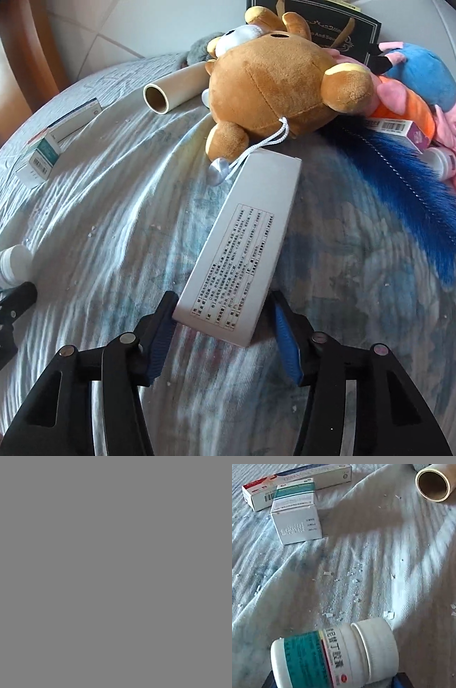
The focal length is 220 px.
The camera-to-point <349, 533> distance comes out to 8 inches.
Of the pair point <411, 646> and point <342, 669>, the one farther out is point <411, 646>.
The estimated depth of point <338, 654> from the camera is 4 inches.
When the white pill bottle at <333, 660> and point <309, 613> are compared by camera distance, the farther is point <309, 613>.
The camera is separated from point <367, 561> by 7 inches.
